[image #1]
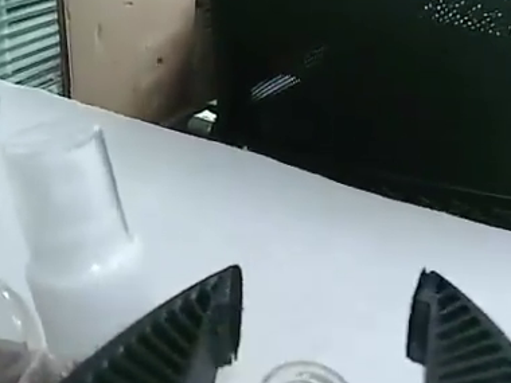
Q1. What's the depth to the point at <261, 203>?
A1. Roughly 0.395 meters from the viewpoint.

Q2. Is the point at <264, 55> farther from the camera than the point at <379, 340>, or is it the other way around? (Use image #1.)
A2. I'd go with the point at <264, 55>.

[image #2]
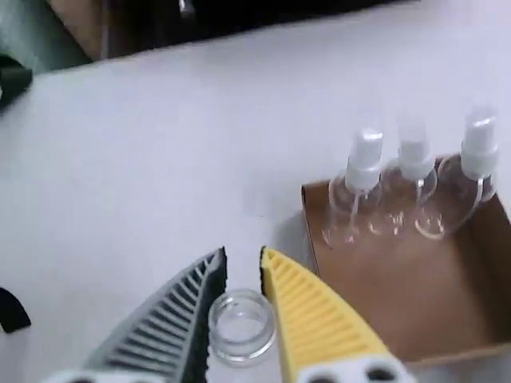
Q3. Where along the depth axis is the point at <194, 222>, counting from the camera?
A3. Maybe 0.359 meters.

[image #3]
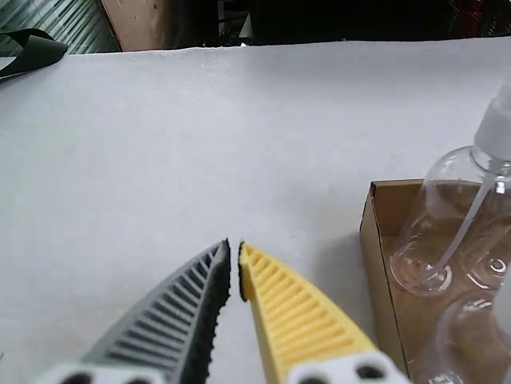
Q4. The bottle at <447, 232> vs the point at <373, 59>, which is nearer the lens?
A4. The bottle at <447, 232>.

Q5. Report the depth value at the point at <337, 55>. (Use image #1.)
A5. Roughly 0.499 meters.

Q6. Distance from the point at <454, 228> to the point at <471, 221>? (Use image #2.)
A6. I get 0.014 meters.

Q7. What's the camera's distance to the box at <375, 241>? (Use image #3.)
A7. 0.198 meters, roughly.

